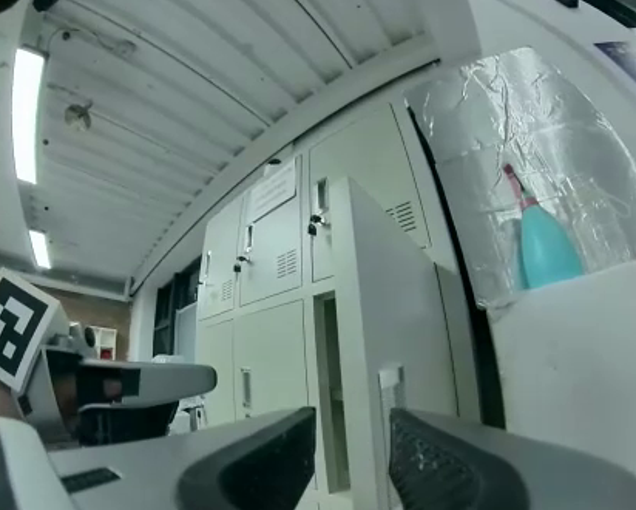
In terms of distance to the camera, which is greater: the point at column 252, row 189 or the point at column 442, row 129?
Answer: That would be the point at column 252, row 189.
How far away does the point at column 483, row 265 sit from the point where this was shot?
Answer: Maybe 0.364m.
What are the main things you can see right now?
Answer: Lockers, keys, a bottle, foil, ceiling lights
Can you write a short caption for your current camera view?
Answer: A gripper faces a bank of pale lockers with one door standing open.
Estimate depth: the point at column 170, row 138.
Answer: I'd say 1.717m.
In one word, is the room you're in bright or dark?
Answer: Bright
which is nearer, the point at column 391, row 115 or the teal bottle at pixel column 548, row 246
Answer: That would be the teal bottle at pixel column 548, row 246.
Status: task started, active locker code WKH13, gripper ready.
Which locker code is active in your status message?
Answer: WKH13
